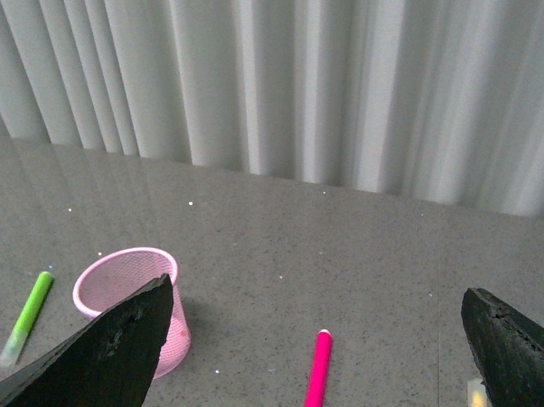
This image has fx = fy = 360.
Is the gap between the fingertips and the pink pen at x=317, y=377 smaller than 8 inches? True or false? false
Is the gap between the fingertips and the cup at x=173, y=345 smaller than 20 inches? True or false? true
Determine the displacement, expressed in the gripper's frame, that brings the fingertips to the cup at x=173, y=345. left: 4.8 inches / down: 8.6 inches / forward: 6.4 inches
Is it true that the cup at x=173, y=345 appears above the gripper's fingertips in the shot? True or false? false
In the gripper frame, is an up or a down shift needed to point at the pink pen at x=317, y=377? down
